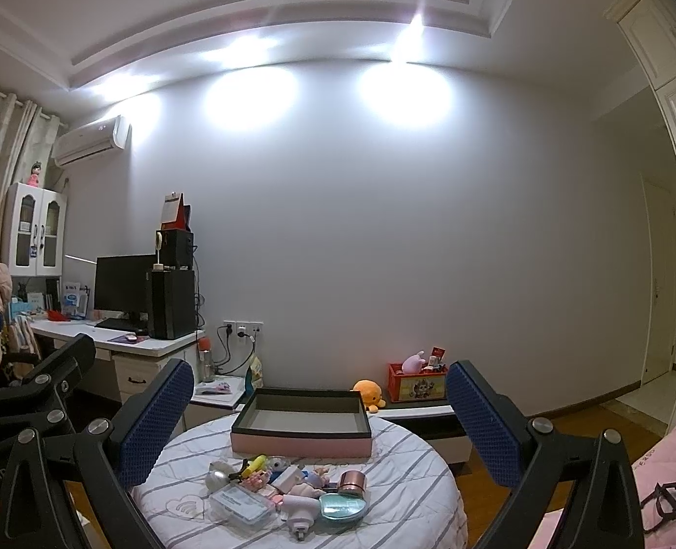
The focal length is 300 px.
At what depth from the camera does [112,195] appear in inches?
67.67

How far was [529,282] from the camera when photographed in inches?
66.77

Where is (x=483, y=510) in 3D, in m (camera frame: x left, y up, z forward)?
(-0.698, -1.076, 0.947)

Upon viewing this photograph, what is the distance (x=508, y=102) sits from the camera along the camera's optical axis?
1722mm

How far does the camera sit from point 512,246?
1701 millimetres

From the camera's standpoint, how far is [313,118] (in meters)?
1.72

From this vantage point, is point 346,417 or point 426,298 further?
point 426,298

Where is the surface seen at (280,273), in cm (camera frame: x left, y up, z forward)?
(32.3, 0.7, 169.0)

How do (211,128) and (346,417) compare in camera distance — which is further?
(211,128)

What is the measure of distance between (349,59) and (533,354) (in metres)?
2.38

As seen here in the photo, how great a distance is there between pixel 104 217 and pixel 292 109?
5.168ft

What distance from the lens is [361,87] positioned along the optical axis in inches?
67.87

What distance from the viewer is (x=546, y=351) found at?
5.517 ft

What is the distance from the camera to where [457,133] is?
5.633 ft

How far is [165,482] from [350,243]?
148.2 cm

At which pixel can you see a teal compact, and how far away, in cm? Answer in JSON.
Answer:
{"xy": [341, 505], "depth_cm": 34.1}

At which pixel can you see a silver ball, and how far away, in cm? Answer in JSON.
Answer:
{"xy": [220, 473], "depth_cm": 38.1}

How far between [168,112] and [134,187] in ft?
2.01

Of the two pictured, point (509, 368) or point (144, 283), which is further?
point (509, 368)

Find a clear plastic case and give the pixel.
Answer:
[241, 505]

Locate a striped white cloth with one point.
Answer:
[372,543]

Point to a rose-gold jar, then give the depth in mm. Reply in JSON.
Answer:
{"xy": [352, 481], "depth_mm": 391}

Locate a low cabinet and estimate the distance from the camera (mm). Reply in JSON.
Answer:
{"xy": [416, 413], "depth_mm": 1320}
